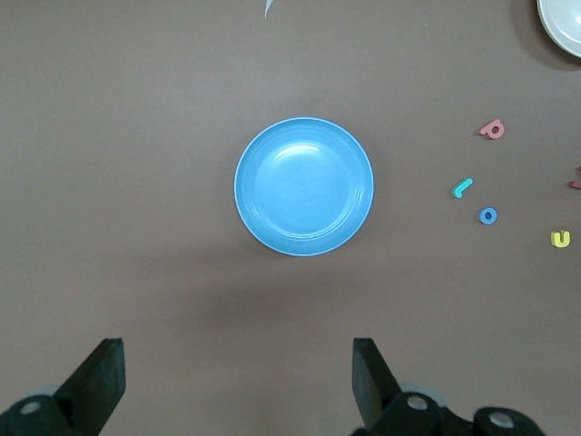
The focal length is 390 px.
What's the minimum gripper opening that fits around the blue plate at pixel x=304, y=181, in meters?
Just about 0.197m.
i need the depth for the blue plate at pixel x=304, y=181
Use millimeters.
Roughly 566mm from the viewpoint.
